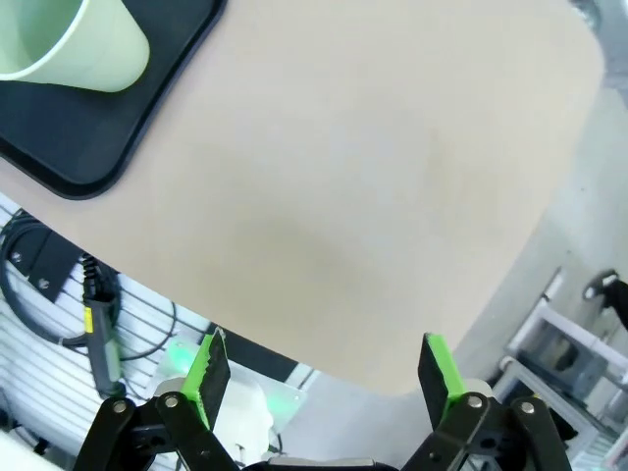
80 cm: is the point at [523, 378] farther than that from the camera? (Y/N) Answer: Y.
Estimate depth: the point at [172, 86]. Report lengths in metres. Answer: 0.272 m.
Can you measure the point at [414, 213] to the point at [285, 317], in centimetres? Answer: 17.1 cm.
